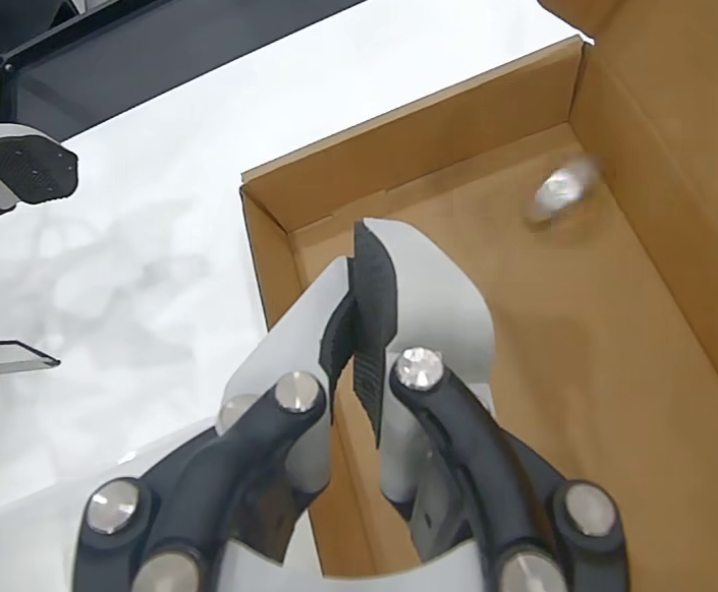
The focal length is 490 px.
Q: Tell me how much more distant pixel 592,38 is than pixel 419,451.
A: approximately 14.0 centimetres
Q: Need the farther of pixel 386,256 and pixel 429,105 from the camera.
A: pixel 429,105
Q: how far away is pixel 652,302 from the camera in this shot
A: approximately 26.4 centimetres
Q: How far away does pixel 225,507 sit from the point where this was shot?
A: approximately 7.2 centimetres
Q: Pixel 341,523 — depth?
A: approximately 25.7 centimetres
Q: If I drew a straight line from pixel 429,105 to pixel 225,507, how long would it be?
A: approximately 23.3 centimetres
